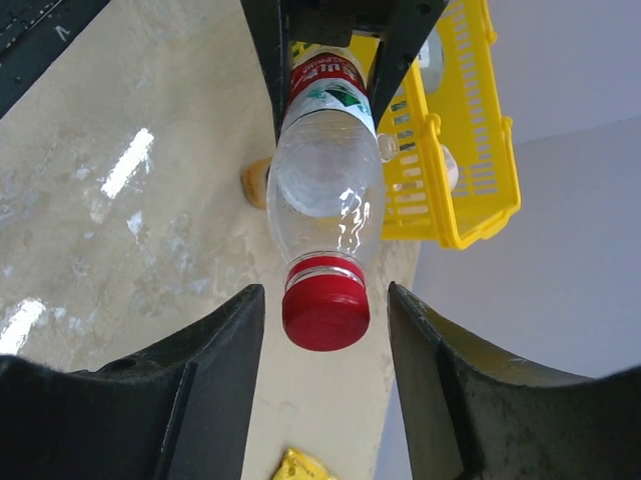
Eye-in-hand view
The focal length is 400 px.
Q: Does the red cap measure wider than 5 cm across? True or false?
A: false
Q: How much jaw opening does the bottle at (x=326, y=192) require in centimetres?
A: 5.3 cm
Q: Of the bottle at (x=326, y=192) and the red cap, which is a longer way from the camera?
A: the bottle
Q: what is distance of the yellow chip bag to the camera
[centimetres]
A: 52.9 cm
